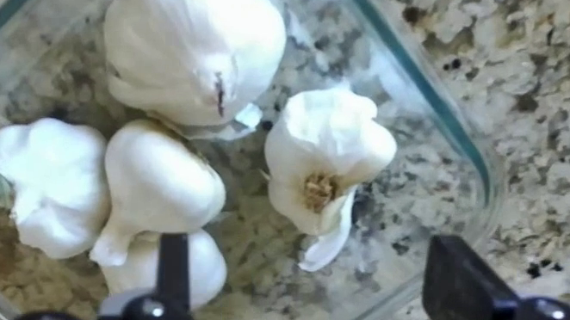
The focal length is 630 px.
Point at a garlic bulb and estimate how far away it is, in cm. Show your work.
Pixel: (195, 25)
Edges: (105, 46), (284, 29)
Size in pixels = √((284 − 105)² + (46 − 29)²) = 180 px
True size ≈ 6.2 cm
Depth = focal length × true size ÷ size in pixels = 630 × 6.2 ÷ 180 = 21.7 cm
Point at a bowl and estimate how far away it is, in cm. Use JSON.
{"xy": [15, 72], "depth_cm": 24.8}
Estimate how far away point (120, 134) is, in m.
0.23
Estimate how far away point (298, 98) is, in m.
0.23
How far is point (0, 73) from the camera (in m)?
0.25
